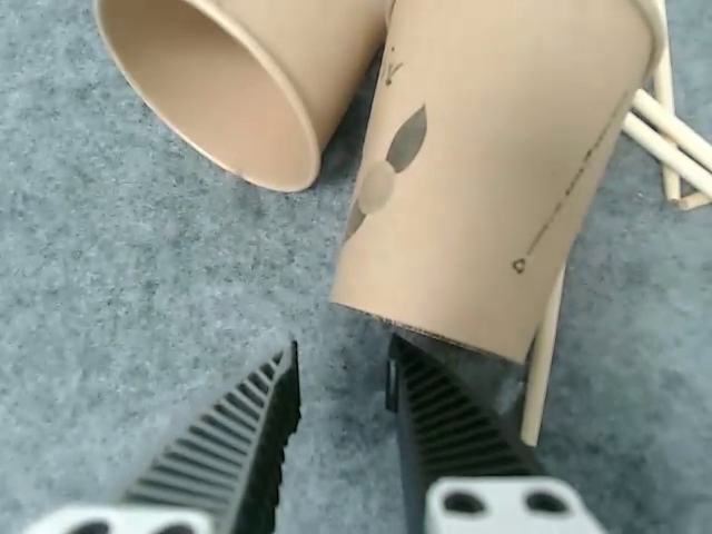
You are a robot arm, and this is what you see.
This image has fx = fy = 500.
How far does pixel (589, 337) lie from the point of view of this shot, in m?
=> I'd say 0.138 m.
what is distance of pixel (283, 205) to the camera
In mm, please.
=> 153 mm, roughly.
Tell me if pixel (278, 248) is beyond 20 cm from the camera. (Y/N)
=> N.
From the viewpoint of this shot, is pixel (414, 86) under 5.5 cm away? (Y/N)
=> N.
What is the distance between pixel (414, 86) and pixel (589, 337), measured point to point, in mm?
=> Roughly 84 mm in a straight line.
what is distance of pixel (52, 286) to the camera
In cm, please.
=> It's about 16.3 cm away.
